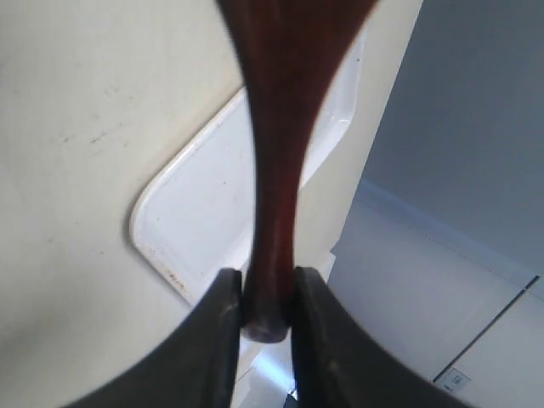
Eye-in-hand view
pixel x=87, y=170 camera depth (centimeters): 18.9
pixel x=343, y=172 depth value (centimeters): 57.2
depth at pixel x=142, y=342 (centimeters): 31.8
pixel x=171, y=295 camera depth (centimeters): 32.0
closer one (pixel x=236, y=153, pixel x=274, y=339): pixel x=274, y=339
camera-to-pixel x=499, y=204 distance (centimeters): 86.4
